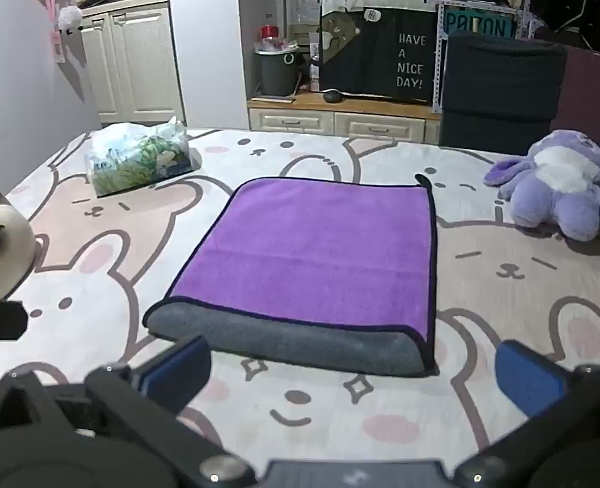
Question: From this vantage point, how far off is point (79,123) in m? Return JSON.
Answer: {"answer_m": 1.292}

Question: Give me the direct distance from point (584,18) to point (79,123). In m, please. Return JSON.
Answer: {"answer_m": 2.135}

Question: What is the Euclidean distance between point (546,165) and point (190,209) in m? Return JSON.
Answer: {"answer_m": 0.531}

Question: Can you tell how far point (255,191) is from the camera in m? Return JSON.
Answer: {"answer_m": 0.664}

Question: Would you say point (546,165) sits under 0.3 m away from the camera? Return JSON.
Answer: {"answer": false}

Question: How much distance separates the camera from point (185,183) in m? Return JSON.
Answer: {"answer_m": 0.708}

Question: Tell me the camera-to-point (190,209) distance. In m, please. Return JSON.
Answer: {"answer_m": 0.645}

